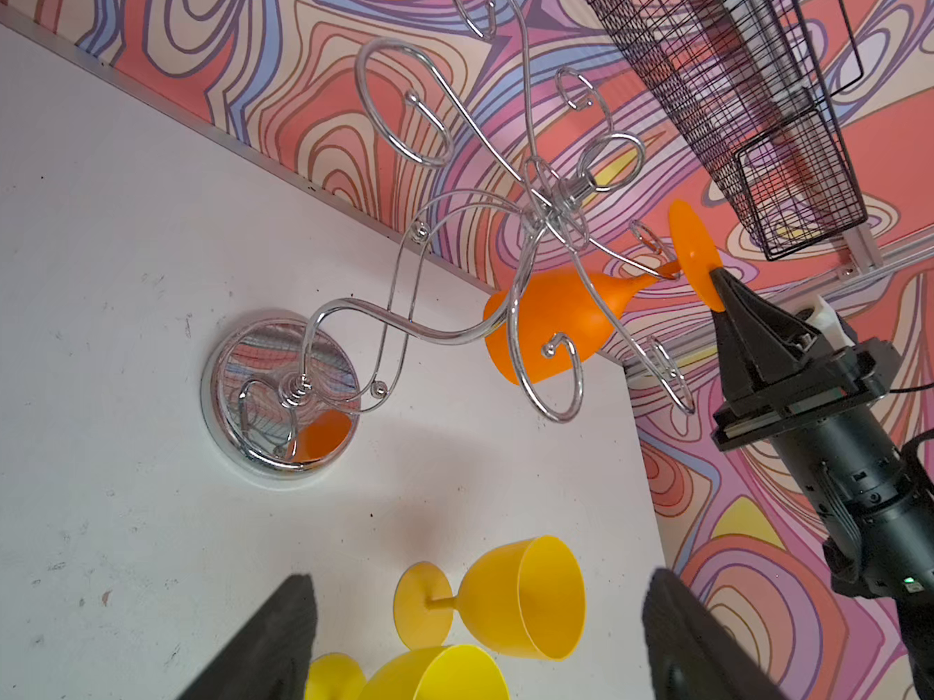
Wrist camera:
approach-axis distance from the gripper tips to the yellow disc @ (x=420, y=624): 230 millimetres.
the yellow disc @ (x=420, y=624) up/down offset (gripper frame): 351 millimetres down.
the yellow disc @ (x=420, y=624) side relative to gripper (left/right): Left.
